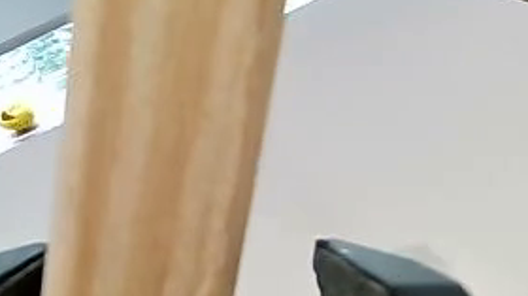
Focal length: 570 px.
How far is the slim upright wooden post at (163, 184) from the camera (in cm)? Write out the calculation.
True size ≈ 2.2 cm
Edges: (62, 175), (252, 193)
Size in pixels = sqrt((252 - 62)^2 + (193 - 175)^2) = 191 px
Distance from the camera = focal length * true size / size in pixels = 570 * 2.2 / 191 = 6.6 cm
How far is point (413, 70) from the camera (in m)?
0.474
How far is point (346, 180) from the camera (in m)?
0.404
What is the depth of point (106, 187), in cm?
6.5
